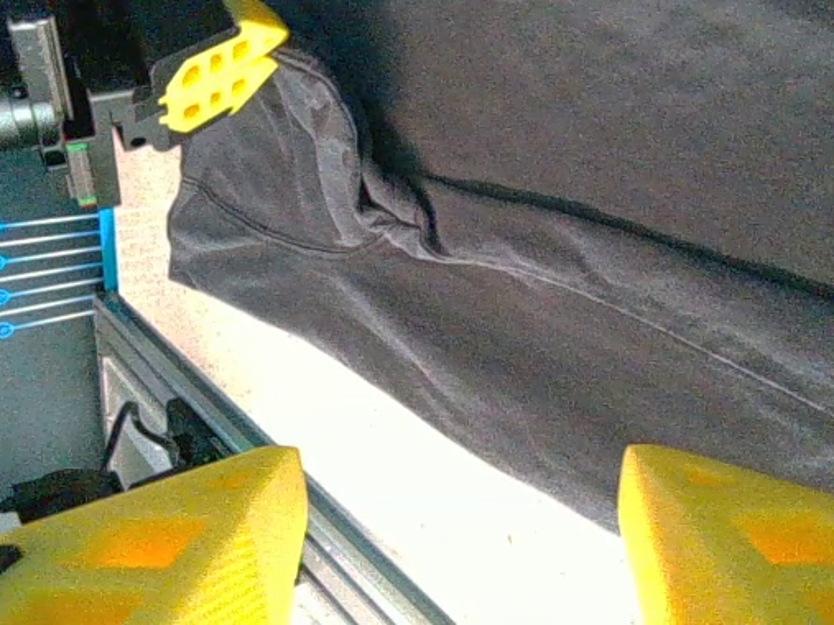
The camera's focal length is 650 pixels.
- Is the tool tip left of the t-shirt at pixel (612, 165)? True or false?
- True.
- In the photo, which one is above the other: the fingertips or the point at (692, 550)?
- The fingertips.
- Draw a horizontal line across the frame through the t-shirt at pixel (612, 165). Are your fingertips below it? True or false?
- True.
